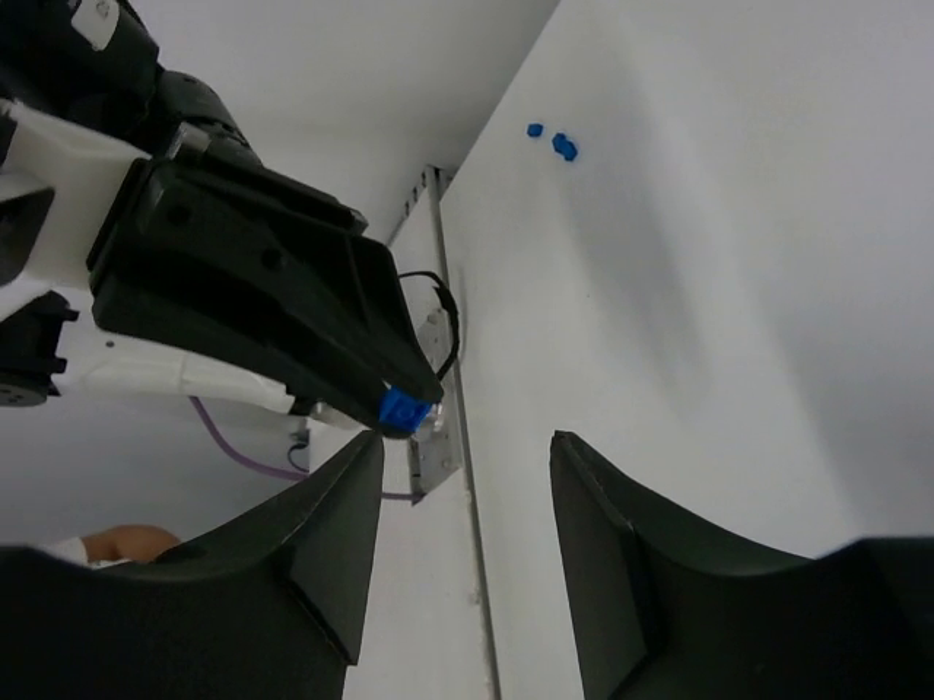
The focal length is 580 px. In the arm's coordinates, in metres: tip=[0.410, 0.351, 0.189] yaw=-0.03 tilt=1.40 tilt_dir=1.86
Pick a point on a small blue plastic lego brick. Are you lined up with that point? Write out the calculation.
Small blue plastic lego brick: pixel (403, 411)
Going straight down, the gripper lands at: (884, 483)
Offset right in the image ~ -0.081 m
Offset up in the image ~ 0.029 m
Image right, in the arm's axes = (cos(yaw), sin(yaw)) = (cos(-0.03), sin(-0.03)) = (1.000, -0.030)
Image up, in the arm's axes = (-sin(yaw), cos(yaw)) = (0.030, 1.000)
Move = offset right * image right + offset up * image up = -0.081 * (1.000, -0.030) + 0.029 * (0.030, 1.000) = (-0.080, 0.031) m
Target = tip + move = (0.410, 0.351) + (-0.080, 0.031) = (0.330, 0.382) m
Length of the move = sqrt((-0.080)**2 + 0.031**2) = 0.086 m
Lined up (within 0.02 m)? 0.086 >= 0.02, so no
